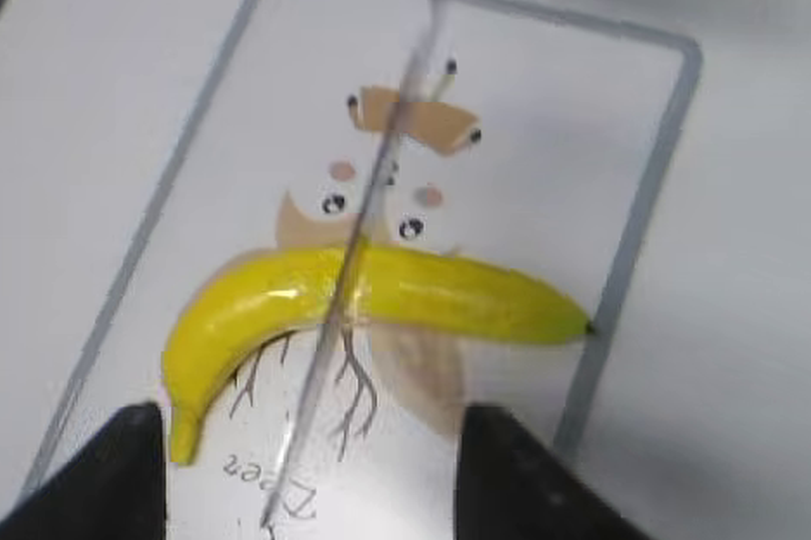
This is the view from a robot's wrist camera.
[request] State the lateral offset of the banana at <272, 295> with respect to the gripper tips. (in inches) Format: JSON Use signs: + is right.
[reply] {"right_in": -0.5}
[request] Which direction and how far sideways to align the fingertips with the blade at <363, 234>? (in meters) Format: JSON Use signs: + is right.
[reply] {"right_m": 0.029}
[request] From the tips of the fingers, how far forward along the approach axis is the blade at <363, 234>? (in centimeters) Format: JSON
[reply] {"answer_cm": 27.1}
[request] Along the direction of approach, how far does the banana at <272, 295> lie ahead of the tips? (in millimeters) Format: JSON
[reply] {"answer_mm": 237}
